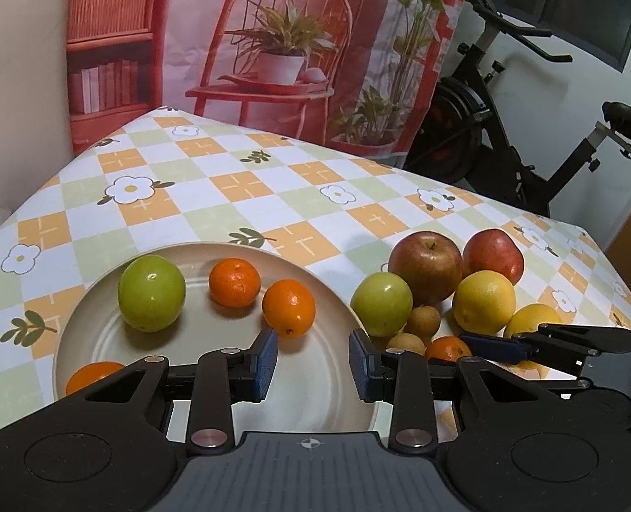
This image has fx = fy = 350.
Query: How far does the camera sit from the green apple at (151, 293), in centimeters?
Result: 19.0 centimeters.
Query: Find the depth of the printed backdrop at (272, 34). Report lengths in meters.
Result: 0.730 meters.
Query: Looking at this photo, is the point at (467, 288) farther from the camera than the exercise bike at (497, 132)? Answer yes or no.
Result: No.
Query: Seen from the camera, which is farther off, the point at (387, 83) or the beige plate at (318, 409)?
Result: The point at (387, 83).
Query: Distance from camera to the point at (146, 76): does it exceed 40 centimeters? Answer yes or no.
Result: Yes.
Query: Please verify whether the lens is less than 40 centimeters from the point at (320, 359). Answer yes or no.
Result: Yes.
